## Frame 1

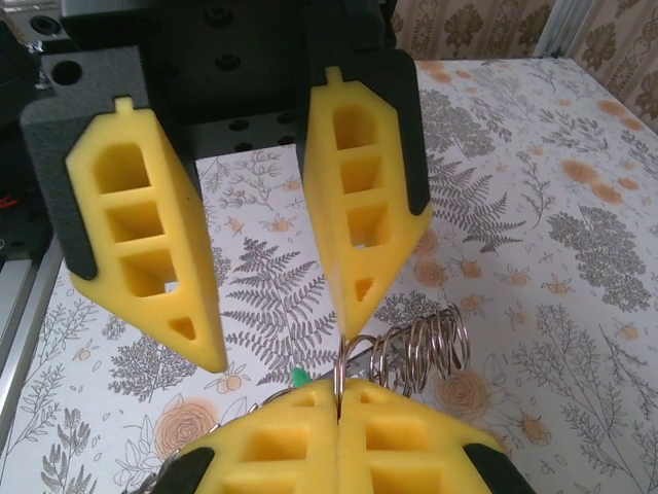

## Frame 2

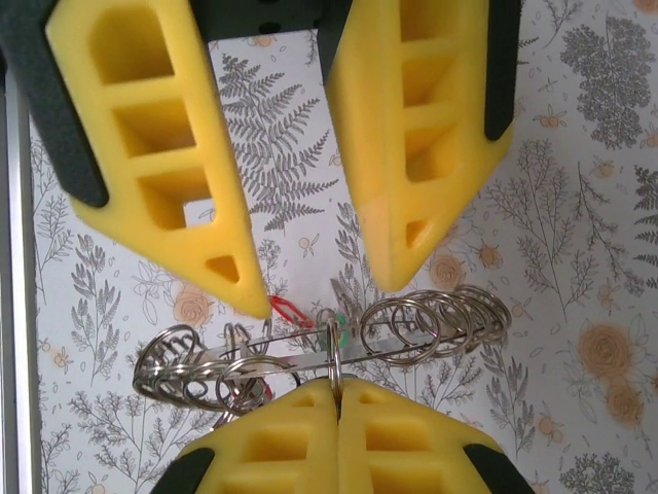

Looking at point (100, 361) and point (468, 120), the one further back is point (100, 361).
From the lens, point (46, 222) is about thirty-one centimetres away.
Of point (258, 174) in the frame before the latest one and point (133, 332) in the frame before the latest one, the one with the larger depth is point (258, 174) in the frame before the latest one.
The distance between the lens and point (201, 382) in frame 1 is twenty-nine centimetres.
